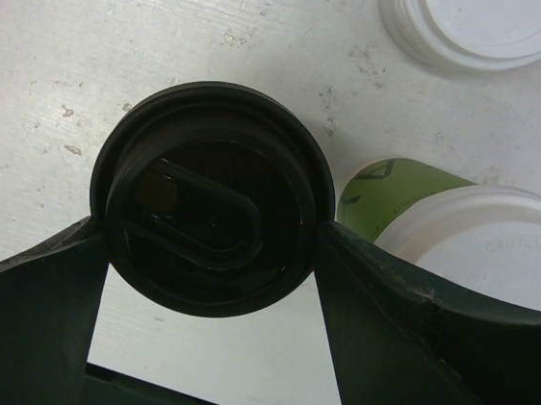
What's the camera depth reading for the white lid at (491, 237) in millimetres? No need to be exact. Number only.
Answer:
139
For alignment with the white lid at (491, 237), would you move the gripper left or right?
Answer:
right
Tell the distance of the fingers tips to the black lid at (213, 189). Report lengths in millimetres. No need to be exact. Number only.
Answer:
22
